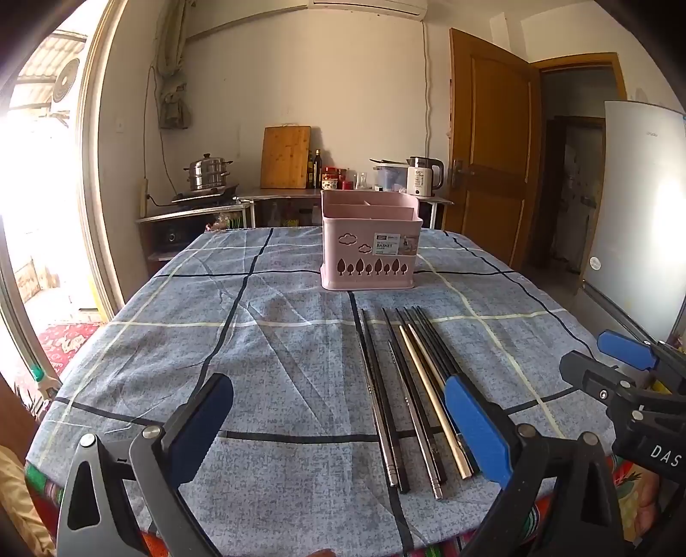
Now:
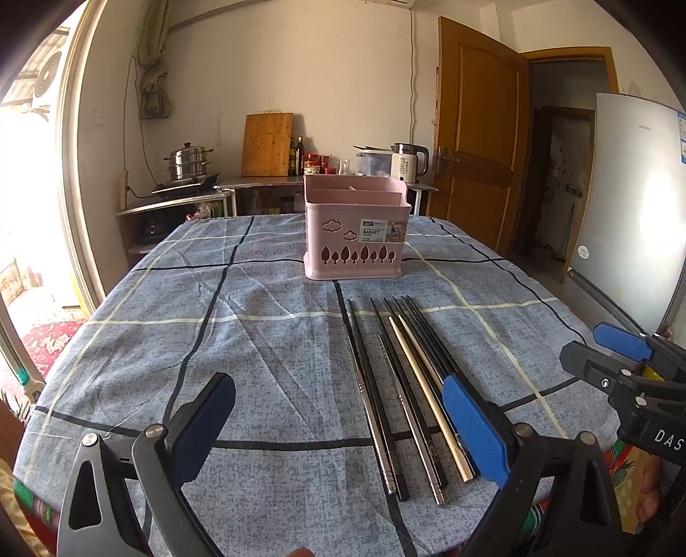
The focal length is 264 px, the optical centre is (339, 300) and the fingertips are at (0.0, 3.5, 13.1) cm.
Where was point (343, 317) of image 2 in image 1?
[356, 325]
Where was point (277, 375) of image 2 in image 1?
[292, 376]
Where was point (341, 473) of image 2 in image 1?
[347, 465]
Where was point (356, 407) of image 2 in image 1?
[365, 407]
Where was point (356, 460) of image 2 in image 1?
[362, 454]
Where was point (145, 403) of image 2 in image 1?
[167, 397]
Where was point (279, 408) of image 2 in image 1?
[293, 405]
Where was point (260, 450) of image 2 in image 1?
[274, 442]
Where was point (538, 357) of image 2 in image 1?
[542, 366]
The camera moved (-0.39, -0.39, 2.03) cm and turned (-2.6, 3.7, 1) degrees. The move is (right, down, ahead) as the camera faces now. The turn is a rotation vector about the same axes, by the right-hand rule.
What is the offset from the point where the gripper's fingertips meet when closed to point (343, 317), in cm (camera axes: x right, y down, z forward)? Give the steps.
Same point in image 1: (356, 325)
Lens distortion: small
Corrected for the turn = (356, 325) rotated by (2.6, -3.7, -1) degrees = (339, 313)
Disparity in x = 339 − 343 = -4 px, too small to triangulate
Estimated depth ≈ 29.8 cm
Right of the camera = (x − centre x) × depth ÷ focal length = (343 − 339) × 29.8 ÷ 264 = 0.5 cm
Down from the camera = (y − centre y) × depth ÷ focal length = (317 − 300) × 29.8 ÷ 264 = 1.9 cm
Offset = (right, down, depth) − fingertips = (0.5, 1.9, 29.8) − (0.0, 3.5, 13.1) = (0.5, -1.6, 16.7) cm
Would closing now pinch that exact spot? no
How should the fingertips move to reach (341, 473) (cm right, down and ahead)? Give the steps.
Same point in image 1: (347, 465)
Lens distortion: too large to triangulate
Estimated depth ≈ 14.7 cm
Right of the camera ≈ 0.1 cm
Down from the camera ≈ 11.5 cm
Offset = (right, down, depth) − fingertips = (0.1, 11.5, 14.7) − (0.0, 3.5, 13.1) = (0.1, 8.0, 1.6) cm
Would closing now pinch that exact spot? no
